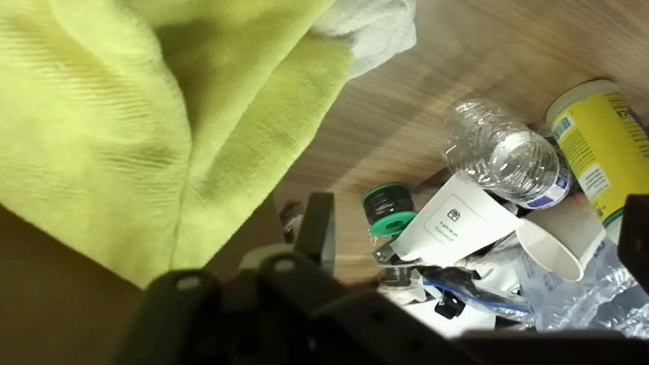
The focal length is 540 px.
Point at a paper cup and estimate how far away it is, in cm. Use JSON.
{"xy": [570, 225], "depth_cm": 57.4}
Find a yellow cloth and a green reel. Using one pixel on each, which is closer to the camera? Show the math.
Yellow cloth: at (41, 69), depth ~ 16.4 cm
Green reel: at (388, 210), depth ~ 48.6 cm
Comparison: 16.4 < 48.6
Closer: yellow cloth
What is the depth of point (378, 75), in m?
0.356
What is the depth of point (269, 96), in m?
0.237
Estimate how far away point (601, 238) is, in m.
0.578
